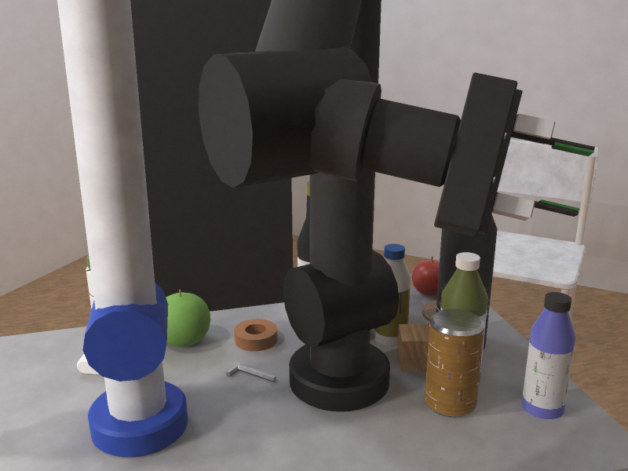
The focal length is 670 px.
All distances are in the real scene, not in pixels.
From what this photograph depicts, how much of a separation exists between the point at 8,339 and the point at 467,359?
68.9 cm

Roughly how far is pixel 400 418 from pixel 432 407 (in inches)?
1.72

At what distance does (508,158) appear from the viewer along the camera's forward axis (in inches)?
104.83

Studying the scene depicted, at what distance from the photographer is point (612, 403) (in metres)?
2.432

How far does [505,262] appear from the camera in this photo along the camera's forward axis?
248.3 cm

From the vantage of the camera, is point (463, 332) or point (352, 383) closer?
point (463, 332)

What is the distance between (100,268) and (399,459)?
15.61 inches

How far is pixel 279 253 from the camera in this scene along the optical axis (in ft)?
9.015

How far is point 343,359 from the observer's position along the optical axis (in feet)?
2.779

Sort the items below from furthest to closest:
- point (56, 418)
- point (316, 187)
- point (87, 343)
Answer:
1. point (56, 418)
2. point (316, 187)
3. point (87, 343)

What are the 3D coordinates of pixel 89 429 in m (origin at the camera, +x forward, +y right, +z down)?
(0.815, -0.275, 0.238)

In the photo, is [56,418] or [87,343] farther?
[56,418]

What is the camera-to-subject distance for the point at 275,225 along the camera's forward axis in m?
2.701

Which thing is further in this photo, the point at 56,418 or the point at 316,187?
the point at 56,418

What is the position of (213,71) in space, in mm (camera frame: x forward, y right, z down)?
(517, -78, -128)

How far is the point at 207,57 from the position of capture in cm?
240.5

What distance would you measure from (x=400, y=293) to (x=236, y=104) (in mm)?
541

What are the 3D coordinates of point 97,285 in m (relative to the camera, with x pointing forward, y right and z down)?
(0.718, -0.233, 0.054)

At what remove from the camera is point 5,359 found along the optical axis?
0.967 metres

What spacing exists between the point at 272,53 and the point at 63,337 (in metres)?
0.691

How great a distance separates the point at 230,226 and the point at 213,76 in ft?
7.052

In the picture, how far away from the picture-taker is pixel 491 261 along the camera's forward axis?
3.046ft

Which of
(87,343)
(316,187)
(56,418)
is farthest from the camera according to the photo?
(56,418)
